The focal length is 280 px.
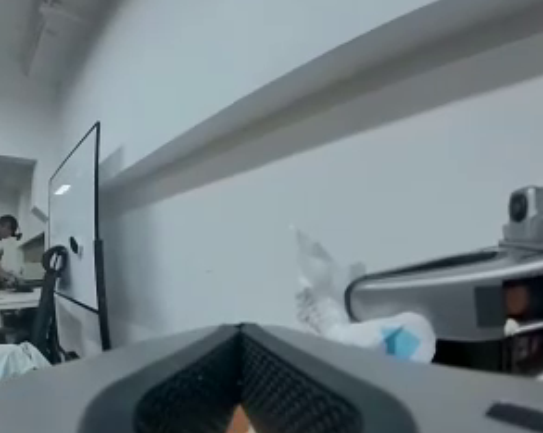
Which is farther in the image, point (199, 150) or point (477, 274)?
point (199, 150)

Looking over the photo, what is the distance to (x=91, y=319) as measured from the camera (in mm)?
1905

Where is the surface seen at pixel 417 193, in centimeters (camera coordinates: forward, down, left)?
(61.6, -4.9, -33.7)

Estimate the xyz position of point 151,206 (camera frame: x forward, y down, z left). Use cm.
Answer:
(133.7, -4.6, 61.0)

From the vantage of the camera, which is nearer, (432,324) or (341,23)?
(432,324)

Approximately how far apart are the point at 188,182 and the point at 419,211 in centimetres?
88.6

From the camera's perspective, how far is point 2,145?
2.017 meters

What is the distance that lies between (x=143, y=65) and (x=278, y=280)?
3.804ft

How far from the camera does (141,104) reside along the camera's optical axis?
1.131m

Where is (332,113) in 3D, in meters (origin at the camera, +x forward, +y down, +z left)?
(0.747, -0.284, -0.175)

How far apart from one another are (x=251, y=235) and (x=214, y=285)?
27.2 cm

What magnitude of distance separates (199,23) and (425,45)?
0.785 meters

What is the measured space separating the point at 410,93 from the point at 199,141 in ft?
2.394

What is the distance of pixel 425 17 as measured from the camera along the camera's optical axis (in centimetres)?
47.5

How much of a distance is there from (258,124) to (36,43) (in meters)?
2.709

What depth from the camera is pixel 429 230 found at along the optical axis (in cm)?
60.1

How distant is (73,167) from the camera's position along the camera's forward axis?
136.8 centimetres

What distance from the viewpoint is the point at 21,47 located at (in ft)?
6.211

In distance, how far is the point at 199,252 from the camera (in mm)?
1095

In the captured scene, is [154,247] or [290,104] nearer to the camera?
[290,104]

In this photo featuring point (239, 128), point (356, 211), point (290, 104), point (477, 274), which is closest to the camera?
point (477, 274)

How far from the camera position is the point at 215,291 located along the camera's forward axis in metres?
1.030

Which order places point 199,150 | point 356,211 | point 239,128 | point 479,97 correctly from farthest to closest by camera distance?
point 199,150 → point 239,128 → point 356,211 → point 479,97
